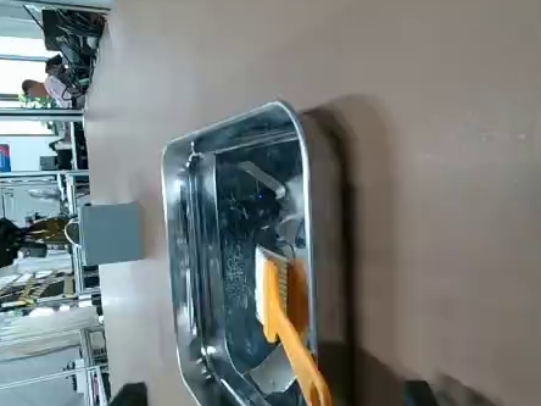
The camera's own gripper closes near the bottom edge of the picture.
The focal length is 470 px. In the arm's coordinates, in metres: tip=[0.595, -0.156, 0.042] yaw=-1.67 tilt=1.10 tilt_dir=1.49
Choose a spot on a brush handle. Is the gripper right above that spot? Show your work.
Brush handle: pixel (300, 352)
Spot straight below the gripper: (390, 359)
Error right in the picture ≈ -0.027 m
Error up in the picture ≈ -0.003 m
Picture right, in the arm's axes = (cos(yaw), sin(yaw)) = (cos(-1.67), sin(-1.67)) = (-0.099, -0.995)
Picture up, in the arm's axes = (-sin(yaw), cos(yaw)) = (0.995, -0.099)
Move = error right × picture right + error up × picture up = -0.027 × (-0.099, -0.995) + (-0.003) × (0.995, -0.099) = (0.000, 0.027) m
New position = tip + move = (0.595, -0.156) + (0.000, 0.027) = (0.595, -0.129) m
Distance to move = √(0.000² + 0.027²) = 0.027 m
Lined up (within 0.02 m)? 0.027 ≥ 0.02, so no
